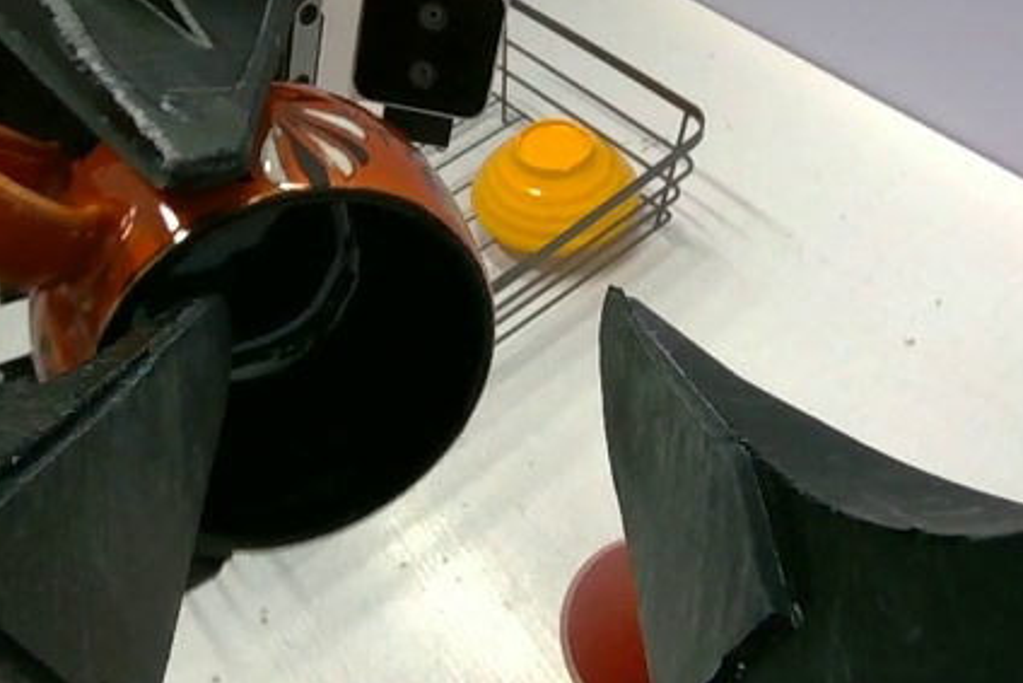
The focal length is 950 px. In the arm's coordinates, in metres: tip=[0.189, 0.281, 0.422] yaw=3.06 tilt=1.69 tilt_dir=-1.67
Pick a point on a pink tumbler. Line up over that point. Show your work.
Pink tumbler: at (599, 626)
Where the gripper would land: (441, 448)
Offset right in the picture ≈ 0.033 m
Offset up in the picture ≈ 0.083 m (measured parallel to the ground, though from here the point appears below the landing spot)
Picture right, in the arm's axes = (cos(yaw), sin(yaw)) = (cos(3.06), sin(3.06)) = (-0.997, 0.082)
Picture up, in the arm's axes = (-sin(yaw), cos(yaw)) = (-0.082, -0.997)
Move = offset right × picture right + offset up × picture up = 0.033 × (-0.997, 0.082) + 0.083 × (-0.082, -0.997) = (-0.040, -0.080) m
Goal = tip + move = (0.189, 0.281) + (-0.040, -0.080) = (0.149, 0.201) m
Distance to move = √((-0.040)² + (-0.080)²) = 0.089 m
Already lined up (within 0.02 m)? 0.089 ≥ 0.02, so no
